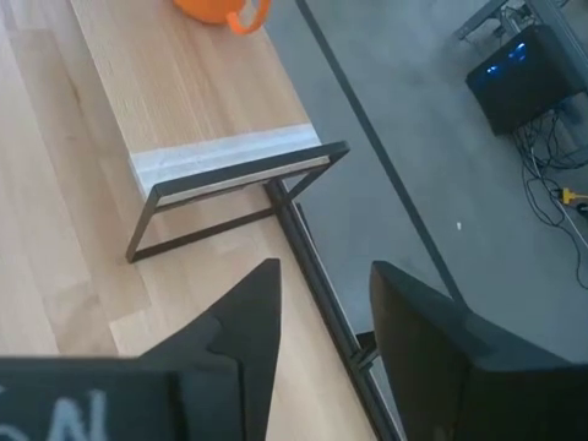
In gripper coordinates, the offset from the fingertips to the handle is 0.07 metres left, 0.10 metres up and 0.35 metres forward.
